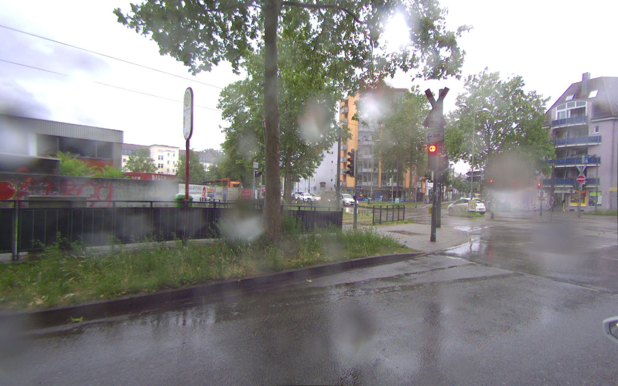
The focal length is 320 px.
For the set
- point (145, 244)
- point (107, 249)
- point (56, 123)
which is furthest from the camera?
point (56, 123)

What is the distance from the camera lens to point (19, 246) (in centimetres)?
544

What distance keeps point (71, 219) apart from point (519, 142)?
142ft

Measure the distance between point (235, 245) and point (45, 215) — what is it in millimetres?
3347

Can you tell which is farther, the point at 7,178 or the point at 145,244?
the point at 7,178

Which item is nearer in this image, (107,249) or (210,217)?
(107,249)

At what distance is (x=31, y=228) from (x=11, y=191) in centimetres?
1009

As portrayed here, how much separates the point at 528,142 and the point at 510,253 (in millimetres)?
34229

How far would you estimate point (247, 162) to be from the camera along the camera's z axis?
4328 cm

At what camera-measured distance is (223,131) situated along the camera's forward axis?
2651 cm

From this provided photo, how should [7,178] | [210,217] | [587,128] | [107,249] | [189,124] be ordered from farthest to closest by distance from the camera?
[587,128] → [7,178] → [210,217] → [189,124] → [107,249]

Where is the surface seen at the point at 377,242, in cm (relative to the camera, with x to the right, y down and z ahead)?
(175, 122, 846)

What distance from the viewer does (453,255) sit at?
7.81m

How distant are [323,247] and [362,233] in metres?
1.67

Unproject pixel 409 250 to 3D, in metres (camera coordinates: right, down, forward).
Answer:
(2.55, 1.36, 8.20)

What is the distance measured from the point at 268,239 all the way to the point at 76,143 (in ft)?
77.7

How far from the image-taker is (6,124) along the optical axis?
55.7ft

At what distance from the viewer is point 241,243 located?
6.25 metres

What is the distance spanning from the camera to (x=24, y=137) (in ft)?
57.6

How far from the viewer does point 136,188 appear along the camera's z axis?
674 inches

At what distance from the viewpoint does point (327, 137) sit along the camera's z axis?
33.4 metres

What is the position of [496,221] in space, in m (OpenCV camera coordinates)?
(10.02, 1.37, 17.14)
